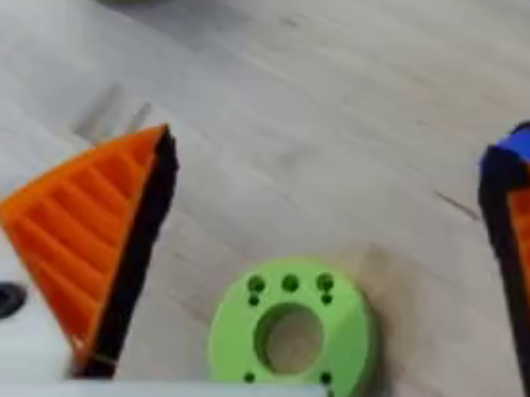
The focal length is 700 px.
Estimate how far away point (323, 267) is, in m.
0.38
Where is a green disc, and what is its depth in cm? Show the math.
Position in the image: (289, 286)
Edge pixels: (218, 306), (372, 353)
Apparent size = √((372 - 218)² + (353 - 306)²) = 161 px
Physical size ≈ 8.7 cm
Depth = focal length · physical size / apparent size = 700 · 8.7 / 161 = 37.8 cm
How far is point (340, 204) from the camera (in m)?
0.41
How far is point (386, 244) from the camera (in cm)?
39.6
